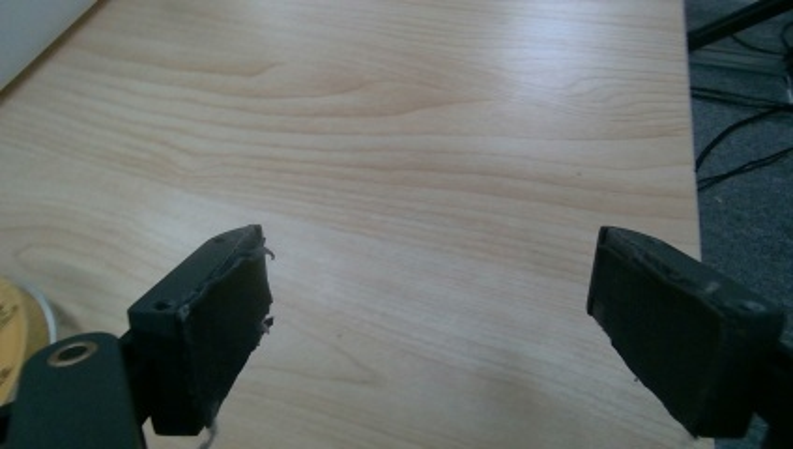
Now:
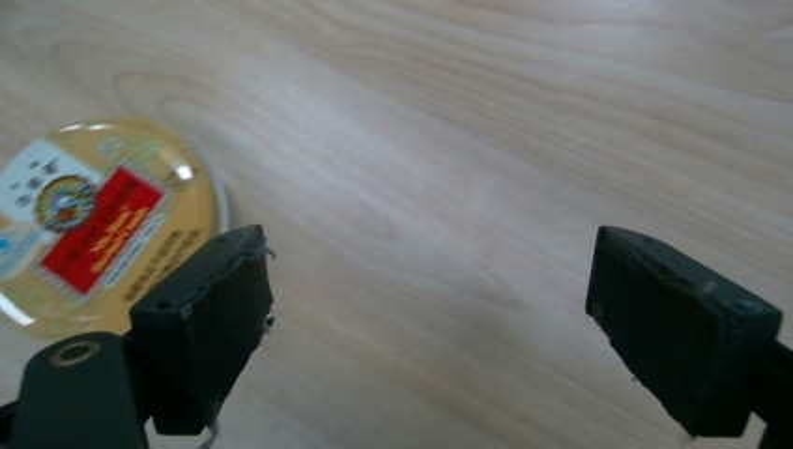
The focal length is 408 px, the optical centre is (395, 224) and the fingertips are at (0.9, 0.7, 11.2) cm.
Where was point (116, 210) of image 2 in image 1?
out of view
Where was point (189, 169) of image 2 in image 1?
[9, 307]
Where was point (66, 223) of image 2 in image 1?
out of view
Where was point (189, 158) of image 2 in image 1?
[11, 296]
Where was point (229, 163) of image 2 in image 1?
[78, 295]
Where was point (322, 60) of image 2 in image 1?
[176, 187]
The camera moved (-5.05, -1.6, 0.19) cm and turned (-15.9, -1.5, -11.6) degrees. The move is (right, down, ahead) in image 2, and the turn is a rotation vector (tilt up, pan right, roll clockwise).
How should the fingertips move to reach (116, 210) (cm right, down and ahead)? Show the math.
Same point in image 1: out of view, so can't triangulate
Depth by eye ≈ 11.9 cm
Right of the camera = (x − centre x) × depth ÷ focal length = (116 − 395) × 11.9 ÷ 408 = -8.1 cm
Down from the camera = (y − centre y) × depth ÷ focal length = (210 − 224) × 11.9 ÷ 408 = -0.4 cm
Offset = (right, down, depth) − fingertips = (-8.1, -0.4, 11.9) − (0.9, 0.7, 11.2) = (-9.0, -1.1, 0.7) cm
If I closed now, would that point be between the fingertips? no
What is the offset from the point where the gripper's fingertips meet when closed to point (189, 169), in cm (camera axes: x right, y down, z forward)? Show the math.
Same point in image 1: (9, 307)
Lens distortion: small
Without the rotation = (9, 307) rotated by (15.9, 1.5, 11.6) degrees = (28, 116)
Shift in x = 28 − 189 = -161 px
Pixels from centre = 28 − 395 = -367 px
Depth = (focal length × move right − pixels from centre × move ahead) ÷ shift = (408 × (-5.05) − (-367) × 0.19) ÷ (-161) = (-2060.4 − (-69.73)) ÷ (-161) = -1990.67 ÷ (-161) = 12.4 cm
Right of the camera = (x − centre x) × depth ÷ focal length = (189 − 395) × 12.4 ÷ 408 = -6.3 cm
Down from the camera = (y − centre y) × depth ÷ focal length = (169 − 224) × 12.4 ÷ 408 = -1.7 cm
Offset = (right, down, depth) − fingertips = (-6.3, -1.7, 12.4) − (0.9, 0.7, 11.2) = (-7.2, -2.4, 1.2) cm
If I closed now, would that point be between the fingertips? no
